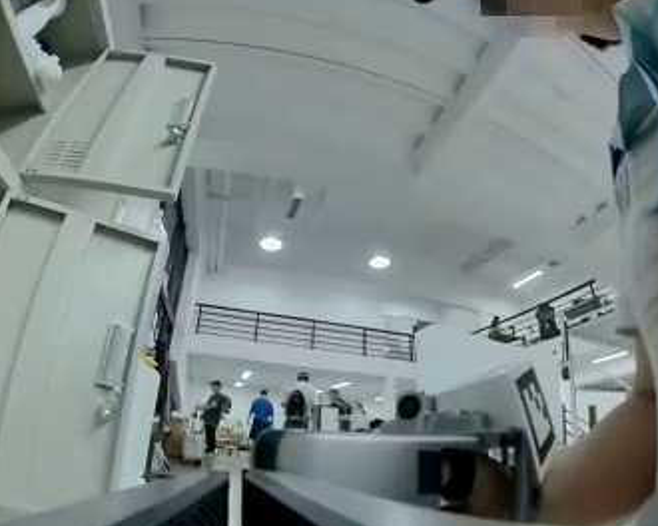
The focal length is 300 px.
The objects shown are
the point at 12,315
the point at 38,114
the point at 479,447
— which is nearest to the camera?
the point at 479,447

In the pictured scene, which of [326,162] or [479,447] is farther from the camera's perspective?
[326,162]

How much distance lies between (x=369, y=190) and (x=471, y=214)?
0.878 meters

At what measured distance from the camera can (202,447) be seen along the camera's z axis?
3916mm

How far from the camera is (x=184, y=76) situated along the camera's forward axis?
22.47 inches

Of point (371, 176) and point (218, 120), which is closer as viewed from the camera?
point (218, 120)

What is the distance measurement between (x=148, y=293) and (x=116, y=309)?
5.2cm

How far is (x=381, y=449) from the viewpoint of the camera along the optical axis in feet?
0.373

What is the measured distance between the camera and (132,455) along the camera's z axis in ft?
2.602

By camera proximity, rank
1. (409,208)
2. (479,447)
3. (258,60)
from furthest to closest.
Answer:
1. (409,208)
2. (258,60)
3. (479,447)

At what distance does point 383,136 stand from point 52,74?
194.5cm

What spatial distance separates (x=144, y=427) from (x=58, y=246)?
1.023 metres

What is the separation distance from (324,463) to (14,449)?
0.372 meters

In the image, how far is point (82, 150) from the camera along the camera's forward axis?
1.229 feet

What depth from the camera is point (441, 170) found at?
7.265 feet

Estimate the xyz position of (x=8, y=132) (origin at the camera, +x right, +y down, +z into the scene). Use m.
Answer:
(-0.543, -0.286, 0.347)

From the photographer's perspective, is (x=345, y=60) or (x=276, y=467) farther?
(x=345, y=60)

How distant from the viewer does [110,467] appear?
0.247 meters

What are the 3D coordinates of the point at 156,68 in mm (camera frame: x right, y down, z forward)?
(-330, -439, 542)

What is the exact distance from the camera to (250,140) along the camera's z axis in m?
1.912

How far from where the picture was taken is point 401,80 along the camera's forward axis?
68.33 inches

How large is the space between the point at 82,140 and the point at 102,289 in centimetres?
26.7

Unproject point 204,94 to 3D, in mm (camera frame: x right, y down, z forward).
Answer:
(-225, -350, 553)
